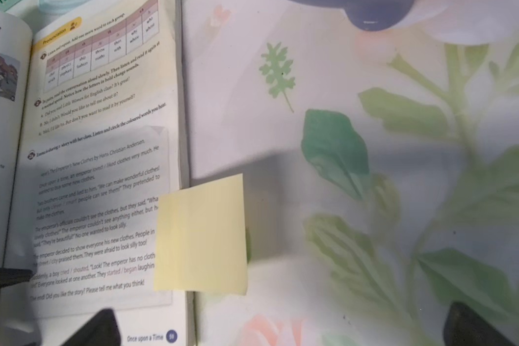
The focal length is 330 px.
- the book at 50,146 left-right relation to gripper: Left.
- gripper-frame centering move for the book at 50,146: Left 0.182 meters, down 0.047 meters.
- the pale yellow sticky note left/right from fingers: Left 0.037 meters.
